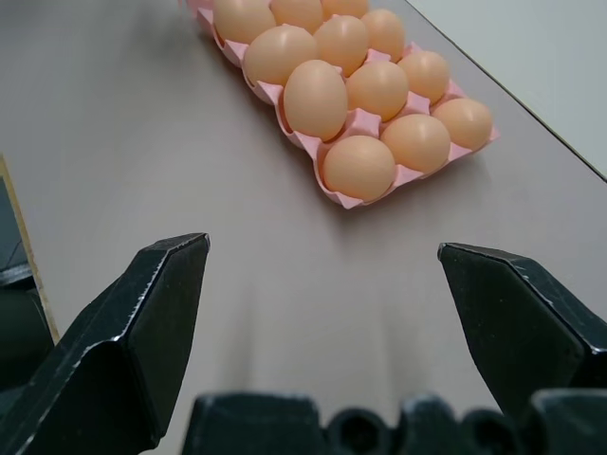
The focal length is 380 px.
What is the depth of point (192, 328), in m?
0.089
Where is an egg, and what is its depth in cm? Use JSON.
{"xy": [358, 166], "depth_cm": 20.6}
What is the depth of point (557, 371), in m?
0.062
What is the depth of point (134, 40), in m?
0.287
